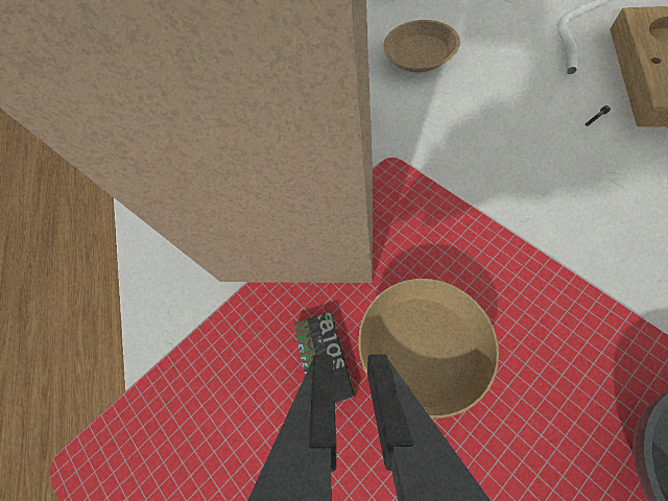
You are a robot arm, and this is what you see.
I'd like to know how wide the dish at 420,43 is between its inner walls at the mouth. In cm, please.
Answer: 6
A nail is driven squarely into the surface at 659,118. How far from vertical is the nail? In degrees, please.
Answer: 90
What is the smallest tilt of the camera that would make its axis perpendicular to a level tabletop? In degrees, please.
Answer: 26
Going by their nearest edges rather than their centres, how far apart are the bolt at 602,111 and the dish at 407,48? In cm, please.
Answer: 12
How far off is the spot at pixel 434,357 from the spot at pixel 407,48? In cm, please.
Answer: 28
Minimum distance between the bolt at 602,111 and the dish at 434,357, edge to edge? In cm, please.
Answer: 18
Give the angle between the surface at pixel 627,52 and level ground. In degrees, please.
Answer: 90
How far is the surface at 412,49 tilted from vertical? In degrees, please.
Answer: 90
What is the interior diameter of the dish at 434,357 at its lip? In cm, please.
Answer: 7
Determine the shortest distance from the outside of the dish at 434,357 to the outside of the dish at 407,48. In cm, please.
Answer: 20
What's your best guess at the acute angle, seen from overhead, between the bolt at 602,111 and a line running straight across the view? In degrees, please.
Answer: 38
